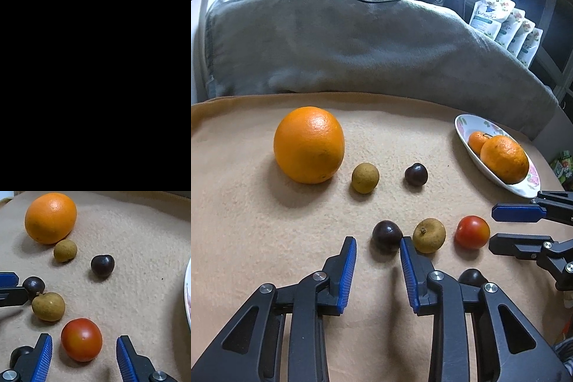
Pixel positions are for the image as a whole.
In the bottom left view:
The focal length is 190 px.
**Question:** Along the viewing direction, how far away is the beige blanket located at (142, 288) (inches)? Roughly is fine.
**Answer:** 7 in

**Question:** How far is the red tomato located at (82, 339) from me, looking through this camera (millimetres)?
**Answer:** 130 mm

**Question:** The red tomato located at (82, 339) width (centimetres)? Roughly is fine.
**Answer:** 3 cm

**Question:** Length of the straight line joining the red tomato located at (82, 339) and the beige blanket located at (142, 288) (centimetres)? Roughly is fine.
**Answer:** 8 cm

